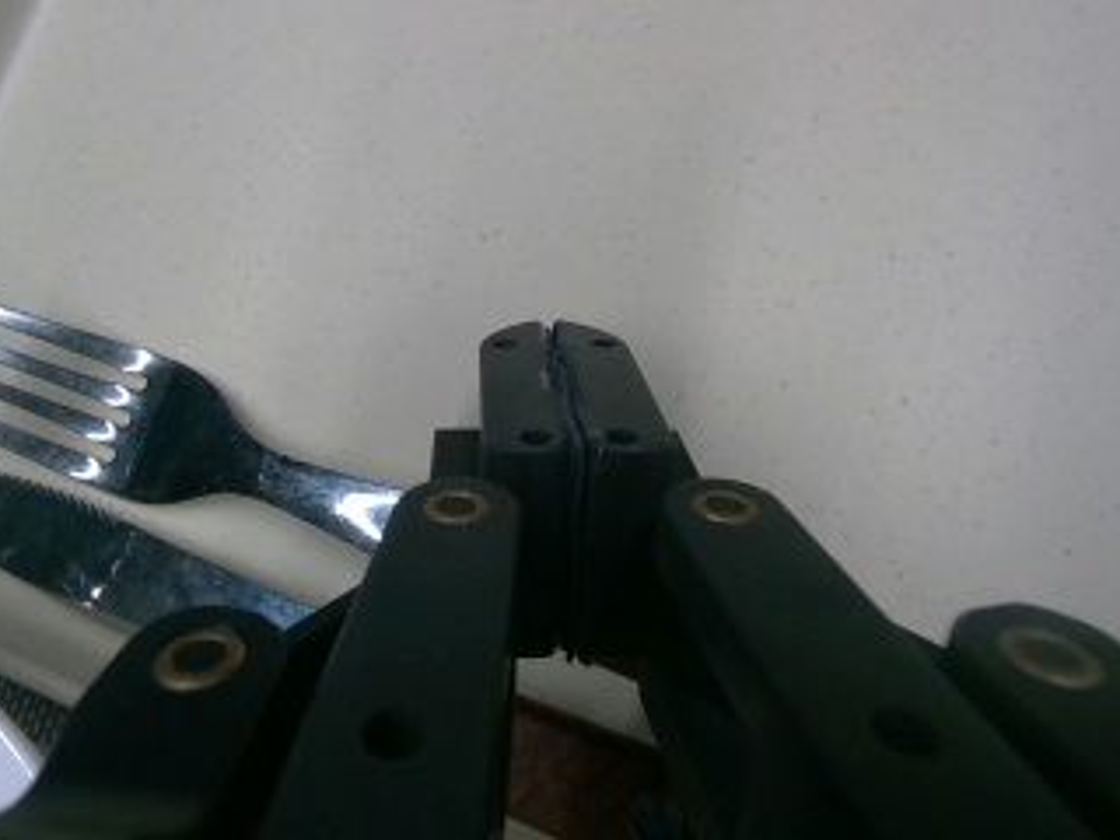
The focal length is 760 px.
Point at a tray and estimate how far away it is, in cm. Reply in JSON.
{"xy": [887, 211], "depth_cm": 10.4}
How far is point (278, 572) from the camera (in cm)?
11.1
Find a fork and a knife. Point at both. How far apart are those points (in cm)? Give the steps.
Fork: at (159, 421), depth ≈ 12.0 cm
Knife: at (117, 572), depth ≈ 11.4 cm
Offset across the image ≈ 2.3 cm
Depth offset = 12.0 − 11.4 = 0.6 cm
Straight-line distance = √(offset across the image² + depth offset²) = √(2.3² + 0.6²) = 2.4 cm
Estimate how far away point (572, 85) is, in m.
0.119
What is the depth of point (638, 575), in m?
0.083
